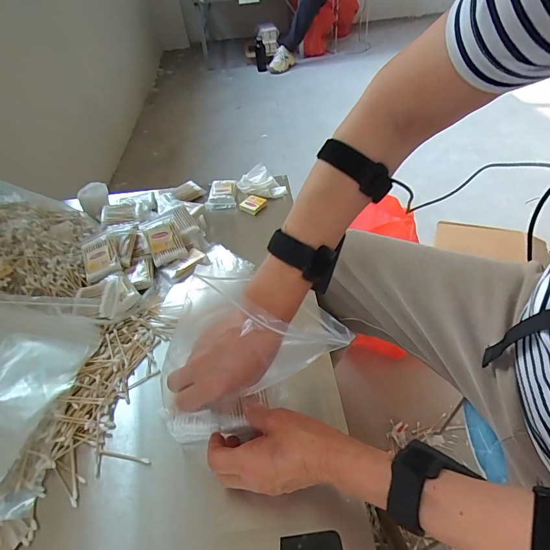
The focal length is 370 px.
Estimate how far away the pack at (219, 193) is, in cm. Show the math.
Edges: (205, 203), (236, 203)
Physical size ≈ 6.6 cm
Size in pixels = 236 - 205 = 31 px
Distance = focal length · physical size / size in pixels = 370 · 6.6 / 31 = 78.8 cm
